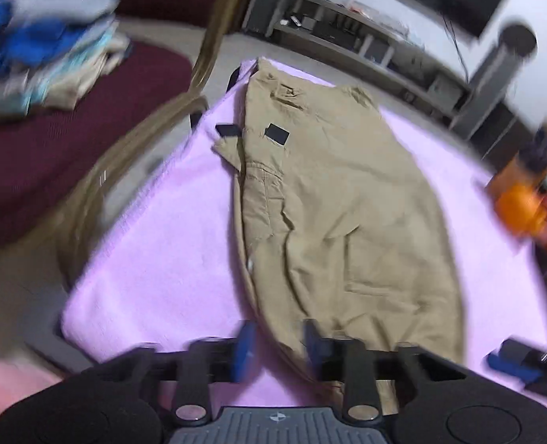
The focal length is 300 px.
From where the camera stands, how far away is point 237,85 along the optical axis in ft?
1.357

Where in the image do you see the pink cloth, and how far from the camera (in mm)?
(167, 254), 200 mm

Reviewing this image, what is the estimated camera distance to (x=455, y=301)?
0.259m

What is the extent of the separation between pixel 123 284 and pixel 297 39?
2402mm

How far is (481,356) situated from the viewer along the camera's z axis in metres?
0.233

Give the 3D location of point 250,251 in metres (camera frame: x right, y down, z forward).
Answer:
(-0.017, 0.022, 0.223)

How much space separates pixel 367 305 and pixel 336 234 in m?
0.071

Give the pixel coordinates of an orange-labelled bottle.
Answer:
(536, 155)

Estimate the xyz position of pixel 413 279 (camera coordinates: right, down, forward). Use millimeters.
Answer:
(137, 54, 263)

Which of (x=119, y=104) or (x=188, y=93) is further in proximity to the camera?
(x=188, y=93)

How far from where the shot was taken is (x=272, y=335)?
177mm

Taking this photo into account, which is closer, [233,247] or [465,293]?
[233,247]

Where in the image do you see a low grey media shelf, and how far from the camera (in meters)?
[357, 56], 1.895 meters

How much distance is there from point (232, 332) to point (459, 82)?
260.4 cm

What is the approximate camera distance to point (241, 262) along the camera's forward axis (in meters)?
0.215

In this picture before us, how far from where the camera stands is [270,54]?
1.757 metres

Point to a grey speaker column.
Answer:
[492,92]

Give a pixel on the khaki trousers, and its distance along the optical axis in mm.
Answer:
(337, 222), 278 mm

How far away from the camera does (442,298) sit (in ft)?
0.833

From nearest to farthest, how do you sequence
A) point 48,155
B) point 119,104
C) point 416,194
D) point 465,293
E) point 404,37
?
point 48,155
point 119,104
point 465,293
point 416,194
point 404,37

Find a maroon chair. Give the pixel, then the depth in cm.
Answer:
(52, 163), 17.0 cm

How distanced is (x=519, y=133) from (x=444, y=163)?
2.131 meters

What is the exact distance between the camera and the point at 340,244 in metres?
0.262
